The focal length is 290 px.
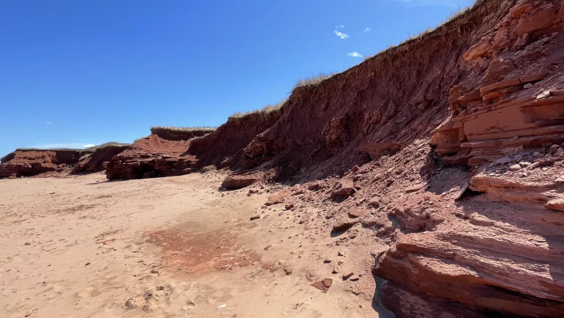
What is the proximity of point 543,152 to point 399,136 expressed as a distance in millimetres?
4762

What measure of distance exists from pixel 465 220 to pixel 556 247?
3.05 ft

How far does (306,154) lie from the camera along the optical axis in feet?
40.9

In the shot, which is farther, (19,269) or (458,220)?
(19,269)

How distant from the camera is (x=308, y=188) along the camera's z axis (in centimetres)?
868

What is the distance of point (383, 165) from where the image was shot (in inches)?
280

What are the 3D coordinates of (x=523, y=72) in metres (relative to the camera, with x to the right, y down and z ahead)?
(3.35, -1.20, 3.74)

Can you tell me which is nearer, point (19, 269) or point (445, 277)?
point (445, 277)

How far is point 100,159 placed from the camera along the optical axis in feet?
98.7

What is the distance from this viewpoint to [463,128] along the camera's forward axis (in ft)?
14.9

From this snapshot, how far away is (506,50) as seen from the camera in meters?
4.45

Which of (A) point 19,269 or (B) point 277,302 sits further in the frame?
(A) point 19,269

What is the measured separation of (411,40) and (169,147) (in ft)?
69.5

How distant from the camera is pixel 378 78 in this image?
36.1ft

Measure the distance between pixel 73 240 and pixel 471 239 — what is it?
7.95m

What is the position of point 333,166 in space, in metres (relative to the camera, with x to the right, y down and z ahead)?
(1.78, 0.26, 9.71)

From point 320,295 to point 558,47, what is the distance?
4.54 meters

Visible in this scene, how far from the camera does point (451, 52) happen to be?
8.33 metres

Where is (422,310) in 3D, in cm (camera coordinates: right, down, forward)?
(150, 160, 301)

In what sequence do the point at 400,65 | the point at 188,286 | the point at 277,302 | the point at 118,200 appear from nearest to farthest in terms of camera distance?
the point at 277,302 → the point at 188,286 → the point at 400,65 → the point at 118,200

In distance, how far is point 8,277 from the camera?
5.18 m

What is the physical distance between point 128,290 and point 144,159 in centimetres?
1852

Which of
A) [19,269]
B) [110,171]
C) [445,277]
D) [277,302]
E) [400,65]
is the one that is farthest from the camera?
[110,171]
